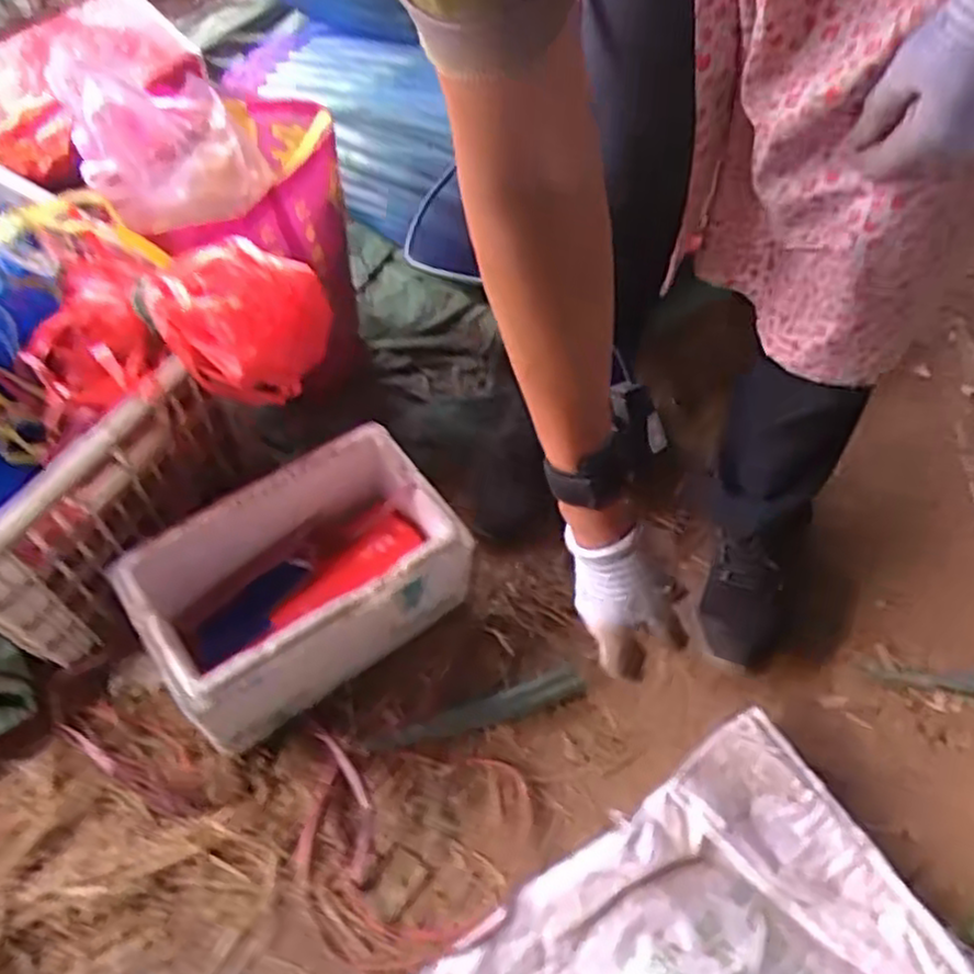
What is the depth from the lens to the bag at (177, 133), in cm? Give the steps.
Opposite edges: (76, 36), (221, 220)
Physical span across the view ≈ 22.7 cm
Span in the image = √((221 - 76)² + (220 - 36)²) = 234 px
Focal length ≈ 790 px
Distance = focal length × physical span / span in the image = 790 × 22.7 / 234 = 76.6 cm
